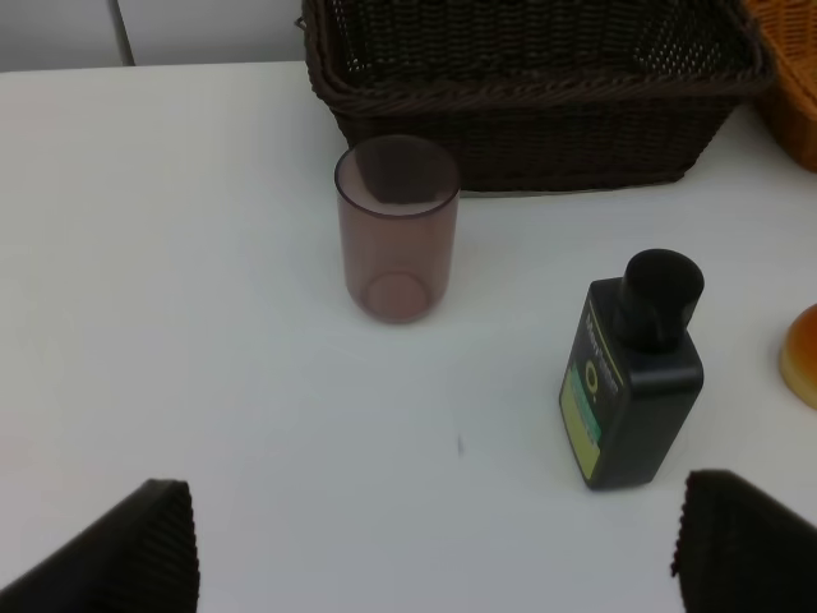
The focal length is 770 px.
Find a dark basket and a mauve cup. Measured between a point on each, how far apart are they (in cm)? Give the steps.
Dark basket: at (545, 95), depth ≈ 46.3 cm
Mauve cup: at (398, 181), depth ≈ 43.8 cm
Difference across the image ≈ 10.3 cm
Depth difference = 46.3 - 43.8 = 2.5 cm
Distance = √(difference across the image² + depth difference²) = √(10.3² + 2.5²) = 10.6 cm
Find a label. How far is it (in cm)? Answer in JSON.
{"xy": [594, 383], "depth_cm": 37.3}
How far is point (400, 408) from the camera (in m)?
0.435
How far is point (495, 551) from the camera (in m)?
0.384
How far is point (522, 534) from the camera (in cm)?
39.0
